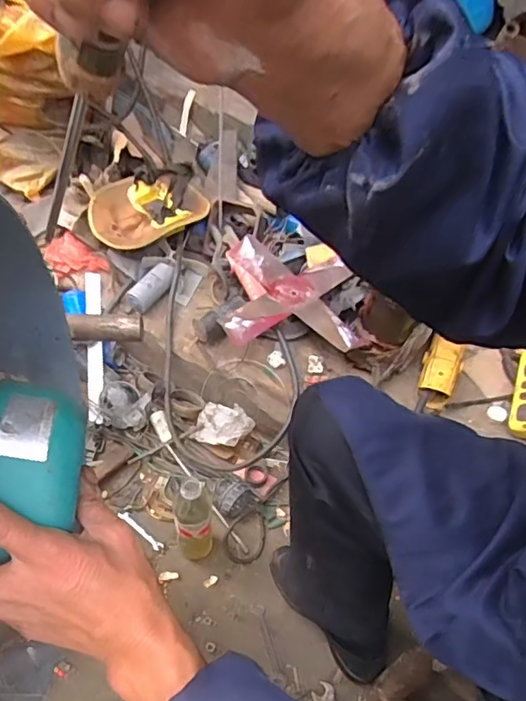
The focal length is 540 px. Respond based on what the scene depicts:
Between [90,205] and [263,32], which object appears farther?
[90,205]

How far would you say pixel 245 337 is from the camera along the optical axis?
1040mm

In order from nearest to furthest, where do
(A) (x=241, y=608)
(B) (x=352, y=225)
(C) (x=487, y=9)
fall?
1. (B) (x=352, y=225)
2. (A) (x=241, y=608)
3. (C) (x=487, y=9)

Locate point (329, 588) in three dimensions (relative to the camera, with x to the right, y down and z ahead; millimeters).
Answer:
(94, 350, 721)

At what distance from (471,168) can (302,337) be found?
2.729 ft

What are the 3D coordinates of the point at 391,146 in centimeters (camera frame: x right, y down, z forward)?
(5.3, -8.0, 26.4)

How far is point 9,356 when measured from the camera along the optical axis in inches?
20.85

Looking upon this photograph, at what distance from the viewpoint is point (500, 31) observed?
56.15 inches

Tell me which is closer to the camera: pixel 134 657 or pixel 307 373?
pixel 134 657

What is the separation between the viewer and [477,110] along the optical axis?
273 mm

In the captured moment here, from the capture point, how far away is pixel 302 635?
85.2 centimetres

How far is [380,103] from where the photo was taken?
276 mm

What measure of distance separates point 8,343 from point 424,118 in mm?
417

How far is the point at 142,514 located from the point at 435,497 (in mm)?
642

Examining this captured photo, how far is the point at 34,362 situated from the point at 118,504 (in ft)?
1.859

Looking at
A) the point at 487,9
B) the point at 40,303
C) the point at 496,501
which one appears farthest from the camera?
the point at 487,9

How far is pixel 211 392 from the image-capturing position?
1146mm

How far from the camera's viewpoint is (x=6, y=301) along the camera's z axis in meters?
0.482

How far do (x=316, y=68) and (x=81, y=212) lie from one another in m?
1.141

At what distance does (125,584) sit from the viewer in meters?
0.320

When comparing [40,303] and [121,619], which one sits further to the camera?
[40,303]

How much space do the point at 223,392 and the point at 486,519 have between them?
2.212 feet

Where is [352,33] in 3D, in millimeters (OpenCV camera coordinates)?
(31, -109, 236)
